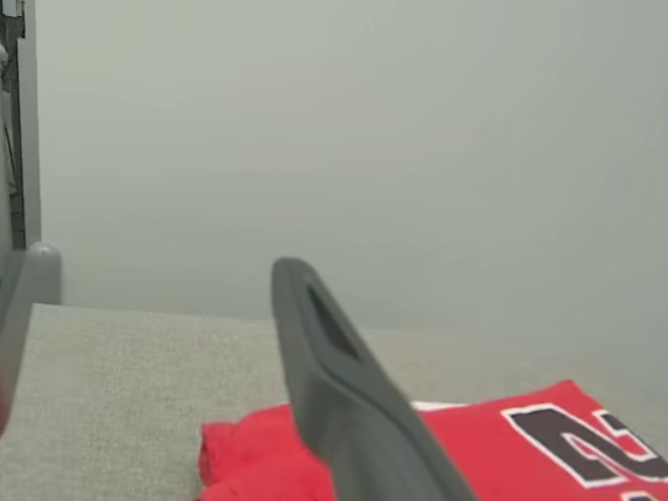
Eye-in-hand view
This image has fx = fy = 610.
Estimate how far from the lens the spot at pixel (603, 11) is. approximately 25 inches
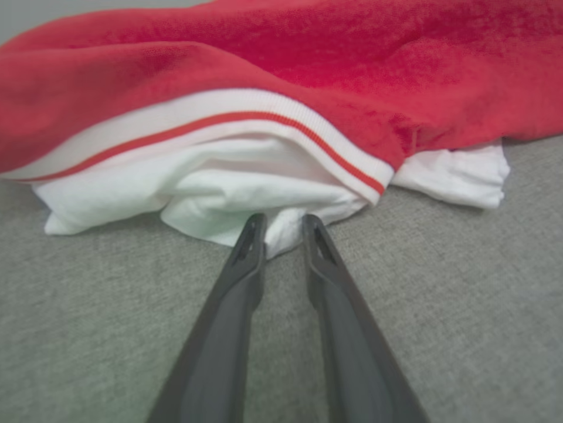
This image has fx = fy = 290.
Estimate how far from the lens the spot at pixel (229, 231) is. approximately 4 inches
